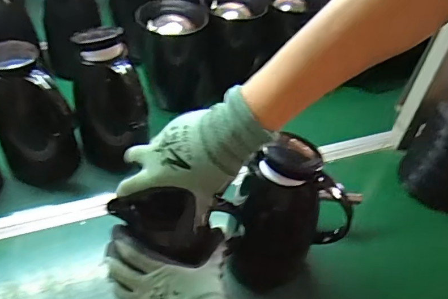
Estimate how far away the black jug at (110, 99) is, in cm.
72.6
